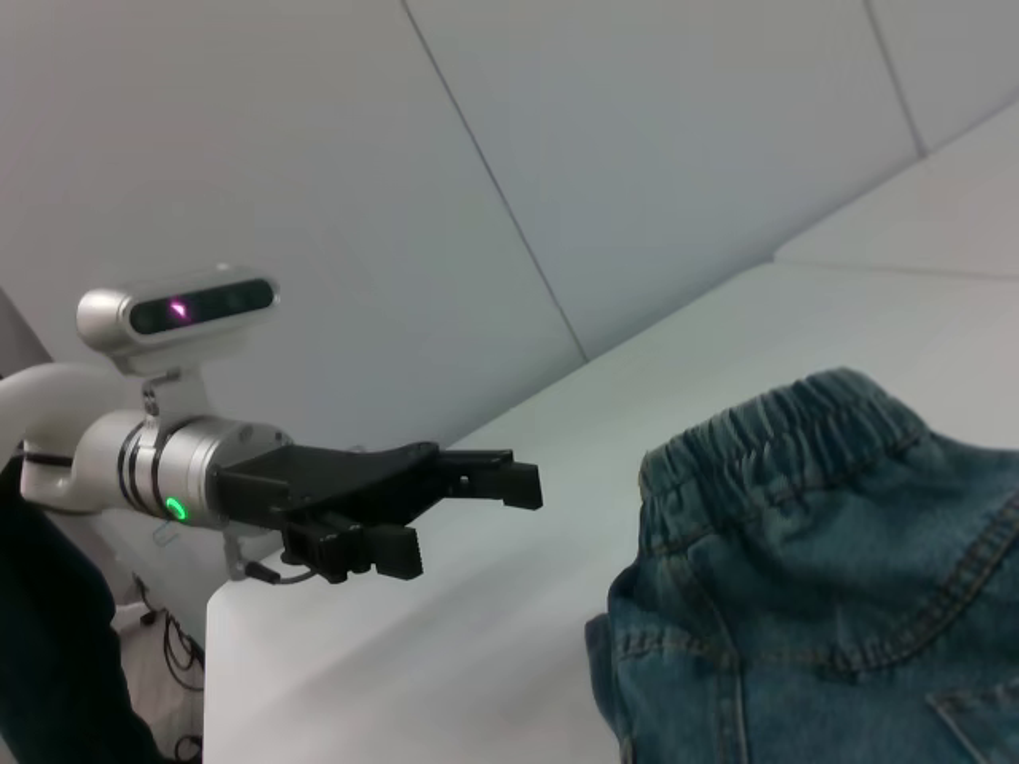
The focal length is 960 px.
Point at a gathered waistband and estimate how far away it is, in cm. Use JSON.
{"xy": [798, 438], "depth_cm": 38.0}
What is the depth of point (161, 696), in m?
2.280
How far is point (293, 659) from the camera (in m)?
0.640
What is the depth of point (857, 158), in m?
0.950
